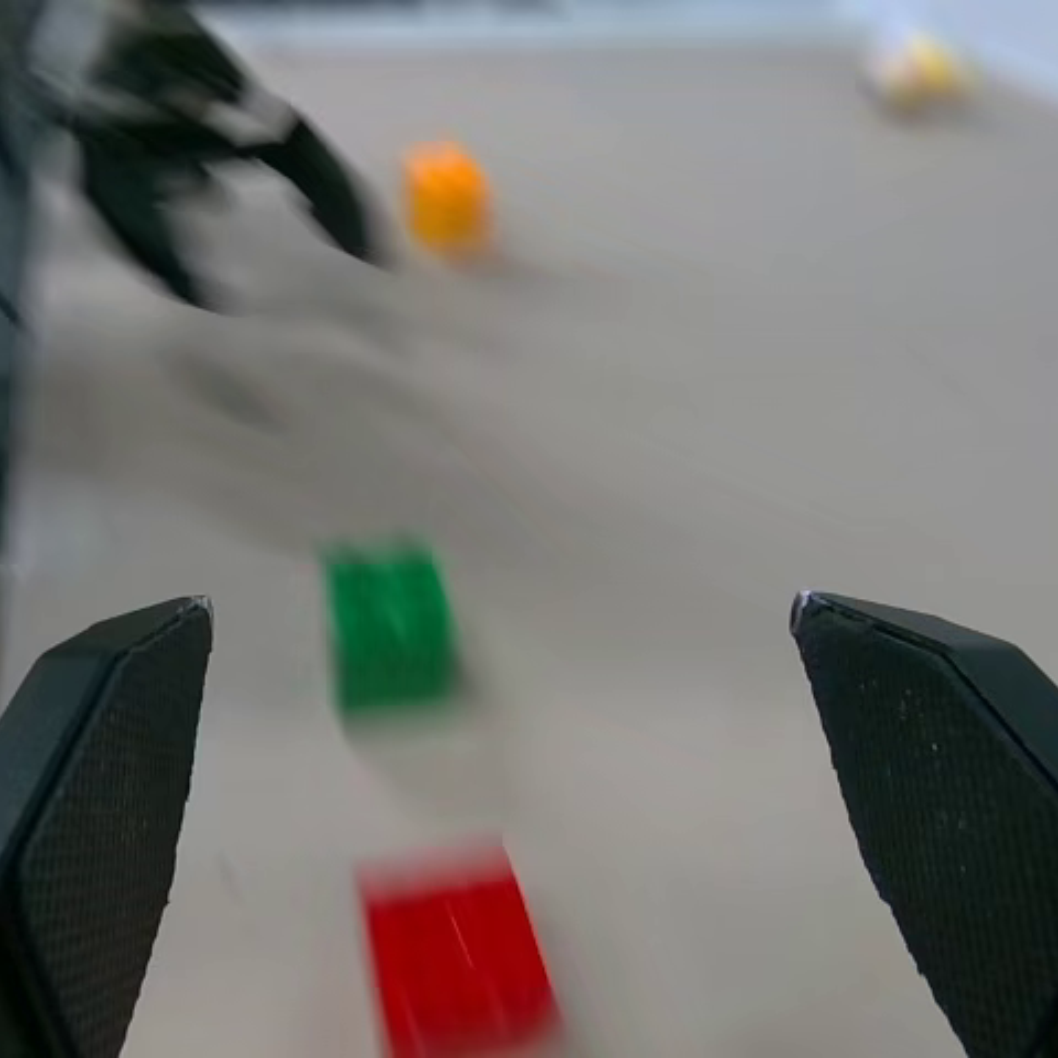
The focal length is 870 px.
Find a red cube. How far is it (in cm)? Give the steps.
Position in the image: (459, 968)
Endpoints: (373, 970), (536, 945)
Apparent size = sqrt((536 - 373)**2 + (970 - 945)**2) = 165 px
True size ~ 3.0 cm
Distance = focal length * true size / apparent size = 870 * 3.0 / 165 = 15.8 cm
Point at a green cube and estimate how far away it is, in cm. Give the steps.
Position in the image: (391, 611)
Endpoints: (385, 550), (398, 704)
Apparent size = sqrt((398 - 385)**2 + (704 - 550)**2) = 155 px
True size ~ 4.0 cm
Distance = focal length * true size / apparent size = 870 * 4.0 / 155 = 22.5 cm
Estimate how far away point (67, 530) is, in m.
0.289
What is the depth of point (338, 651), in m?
0.215
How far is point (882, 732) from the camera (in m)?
0.083
